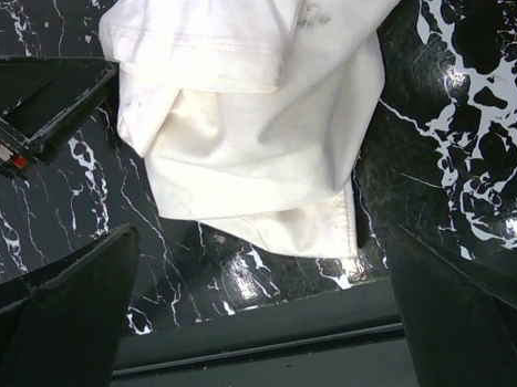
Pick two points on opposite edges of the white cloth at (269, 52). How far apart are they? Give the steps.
Real size ~ 18.2 cm
Edges: (113, 6), (382, 86)
Size in pixels = sqrt((382 - 113)**2 + (86 - 6)**2) = 281 px
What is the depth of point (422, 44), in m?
0.25
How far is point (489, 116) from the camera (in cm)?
24.5
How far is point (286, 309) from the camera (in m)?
0.34
